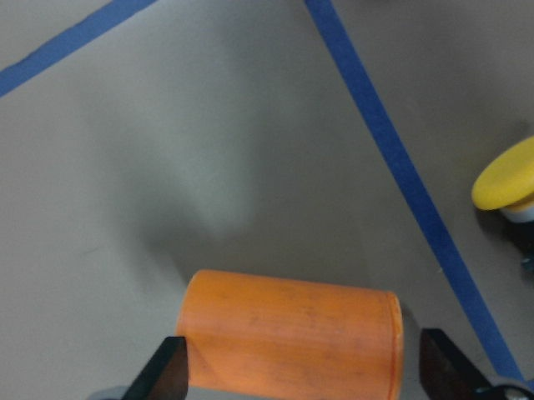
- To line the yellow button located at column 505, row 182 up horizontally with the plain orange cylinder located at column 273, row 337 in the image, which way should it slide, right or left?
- Left
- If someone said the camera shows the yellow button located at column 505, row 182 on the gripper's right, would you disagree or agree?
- Agree
